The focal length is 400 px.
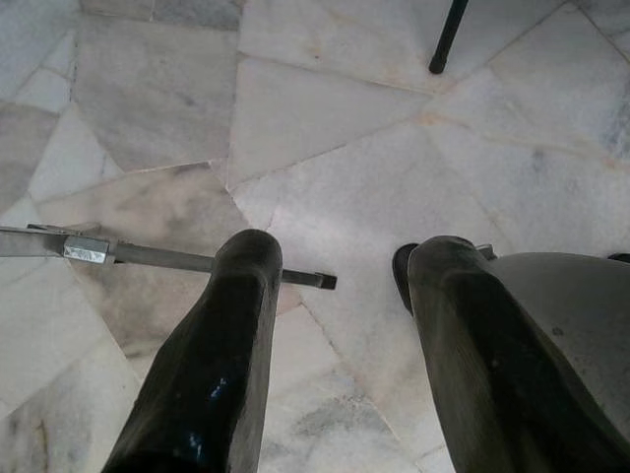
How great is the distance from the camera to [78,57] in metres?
0.675

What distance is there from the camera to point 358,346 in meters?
0.600

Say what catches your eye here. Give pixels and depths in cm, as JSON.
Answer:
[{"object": "thin metal bar", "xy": [166, 257], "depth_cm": 41.6}]

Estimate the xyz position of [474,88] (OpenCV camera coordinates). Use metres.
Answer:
(0.248, -0.238, 0.601)

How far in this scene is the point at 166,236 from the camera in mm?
638

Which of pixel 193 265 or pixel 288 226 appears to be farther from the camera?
pixel 288 226

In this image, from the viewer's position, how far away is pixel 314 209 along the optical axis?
0.617m

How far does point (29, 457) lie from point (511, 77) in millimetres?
985

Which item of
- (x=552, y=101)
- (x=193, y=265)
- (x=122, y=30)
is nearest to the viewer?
(x=193, y=265)

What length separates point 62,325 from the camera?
649mm

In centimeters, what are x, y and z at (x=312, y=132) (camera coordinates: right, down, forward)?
(-0.3, -17.4, 62.4)

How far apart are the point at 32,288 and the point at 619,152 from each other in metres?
0.953

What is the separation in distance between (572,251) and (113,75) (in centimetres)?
78.8

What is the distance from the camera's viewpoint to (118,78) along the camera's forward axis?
0.665 metres

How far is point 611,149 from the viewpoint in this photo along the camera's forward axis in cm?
57.7

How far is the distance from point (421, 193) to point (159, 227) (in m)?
0.421

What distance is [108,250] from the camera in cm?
35.4

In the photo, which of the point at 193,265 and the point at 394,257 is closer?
the point at 193,265
